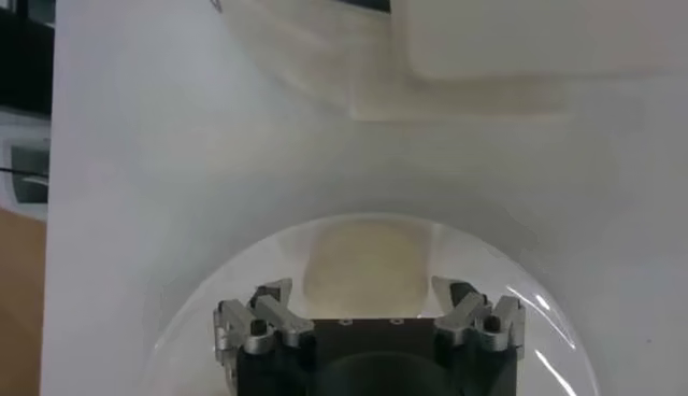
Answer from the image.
What's the depth of pixel (639, 334) in this frame, in inches? Roughly is fine.
10 inches.
How far is pixel (332, 27) to pixel (159, 180), in inches? Roughly is fine.
They're about 6 inches apart.
Give the depth of pixel (202, 368) relative to the camera. (in inches) Roughly is fine.
Close to 9 inches.
What's the camera depth reading for pixel (657, 312), in inches? Roughly is fine.
10 inches, roughly.
Camera-to-pixel (608, 288) range, in inches? Roughly is fine.
That's 10 inches.
